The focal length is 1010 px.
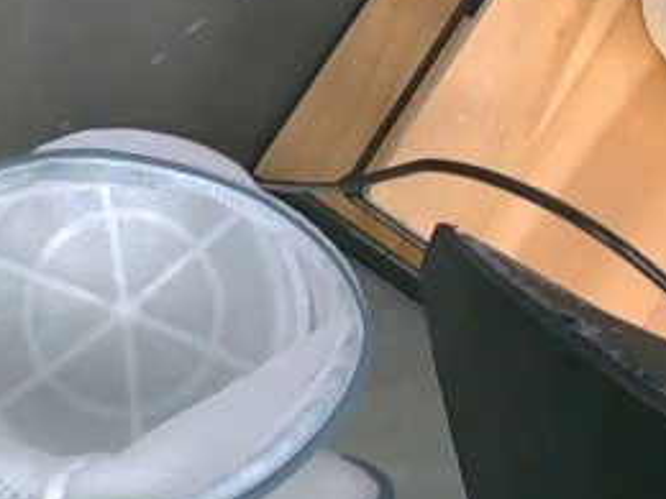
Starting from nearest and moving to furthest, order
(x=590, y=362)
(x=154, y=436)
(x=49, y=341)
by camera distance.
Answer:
(x=590, y=362), (x=154, y=436), (x=49, y=341)

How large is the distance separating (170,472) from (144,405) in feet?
0.35

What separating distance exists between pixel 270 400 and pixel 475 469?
215mm

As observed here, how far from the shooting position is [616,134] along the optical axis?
1.080 feet

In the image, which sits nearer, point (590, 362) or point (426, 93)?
point (590, 362)

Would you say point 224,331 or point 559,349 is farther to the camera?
point 224,331

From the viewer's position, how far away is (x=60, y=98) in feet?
1.45

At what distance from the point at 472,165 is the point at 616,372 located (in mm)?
217

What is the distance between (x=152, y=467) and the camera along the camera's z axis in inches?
13.37

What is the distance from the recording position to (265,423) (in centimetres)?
33.9

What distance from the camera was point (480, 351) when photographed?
0.439 ft

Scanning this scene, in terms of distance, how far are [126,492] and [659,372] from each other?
0.26 m

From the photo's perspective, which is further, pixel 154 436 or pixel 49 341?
pixel 49 341

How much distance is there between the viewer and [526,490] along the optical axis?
0.397 ft

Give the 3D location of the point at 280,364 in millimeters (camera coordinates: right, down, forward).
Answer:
(-19, 40, 364)

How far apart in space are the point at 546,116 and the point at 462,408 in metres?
0.20

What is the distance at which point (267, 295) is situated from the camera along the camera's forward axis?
1.361 feet

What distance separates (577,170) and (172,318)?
19.3 centimetres

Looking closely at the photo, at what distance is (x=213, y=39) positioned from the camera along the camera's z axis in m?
0.46

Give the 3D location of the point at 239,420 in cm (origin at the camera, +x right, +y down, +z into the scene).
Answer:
(-3.2, 5.7, 34.8)

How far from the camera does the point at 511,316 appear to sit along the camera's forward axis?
0.12m

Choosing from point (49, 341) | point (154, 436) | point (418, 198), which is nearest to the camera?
point (418, 198)

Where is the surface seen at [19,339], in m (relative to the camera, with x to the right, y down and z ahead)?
(-0.134, 0.039, 0.425)
